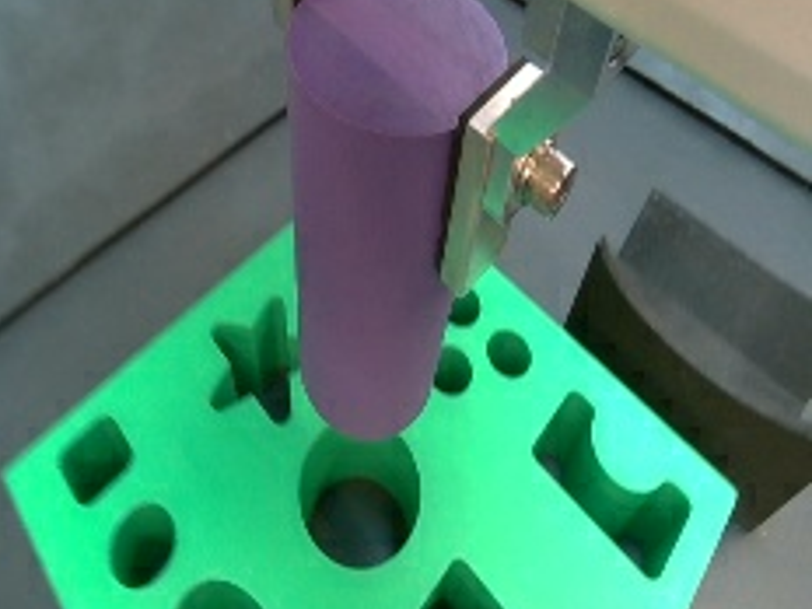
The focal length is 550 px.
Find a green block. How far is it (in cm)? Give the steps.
Pixel: (162, 453)
Opposite edges: (5, 481), (726, 481)
Size in pixels = 726 - 5 = 721 px
Physical size ~ 31.8 cm
Depth = focal length * physical size / size in pixels = 550 * 31.8 / 721 = 24.3 cm
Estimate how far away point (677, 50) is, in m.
0.06
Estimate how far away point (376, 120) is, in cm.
11.0
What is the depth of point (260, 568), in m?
0.22
